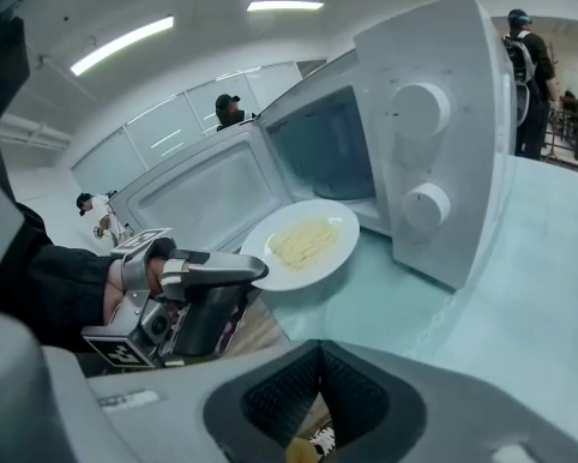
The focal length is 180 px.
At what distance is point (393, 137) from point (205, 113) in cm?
364.1

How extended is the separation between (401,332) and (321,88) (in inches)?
11.73

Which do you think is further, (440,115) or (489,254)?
(489,254)

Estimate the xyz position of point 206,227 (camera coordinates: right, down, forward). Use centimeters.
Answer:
(-18.4, -1.1, 40.0)

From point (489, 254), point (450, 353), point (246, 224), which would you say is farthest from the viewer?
point (246, 224)

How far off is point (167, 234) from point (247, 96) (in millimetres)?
3791

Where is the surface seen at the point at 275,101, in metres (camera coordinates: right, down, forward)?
(-0.031, -0.231, 0.293)

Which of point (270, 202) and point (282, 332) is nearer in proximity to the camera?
point (282, 332)

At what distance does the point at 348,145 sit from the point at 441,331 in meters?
0.526

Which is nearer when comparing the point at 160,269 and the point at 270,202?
the point at 160,269

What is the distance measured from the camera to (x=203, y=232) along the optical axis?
0.397m

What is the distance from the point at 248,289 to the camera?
19.2 centimetres

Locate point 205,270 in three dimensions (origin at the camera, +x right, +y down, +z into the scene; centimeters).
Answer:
(-8.3, 3.7, 17.3)

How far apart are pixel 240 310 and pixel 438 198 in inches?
8.65

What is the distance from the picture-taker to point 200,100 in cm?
268.4

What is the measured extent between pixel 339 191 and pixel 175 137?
134.20 inches

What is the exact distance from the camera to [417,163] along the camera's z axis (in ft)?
0.382

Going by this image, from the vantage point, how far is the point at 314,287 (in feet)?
0.826

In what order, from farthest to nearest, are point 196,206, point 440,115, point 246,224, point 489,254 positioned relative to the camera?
point 246,224 > point 196,206 > point 489,254 > point 440,115

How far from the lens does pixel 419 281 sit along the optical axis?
182mm

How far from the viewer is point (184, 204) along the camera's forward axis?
1.182 feet

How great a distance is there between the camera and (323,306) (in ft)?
0.719

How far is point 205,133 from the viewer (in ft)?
9.502
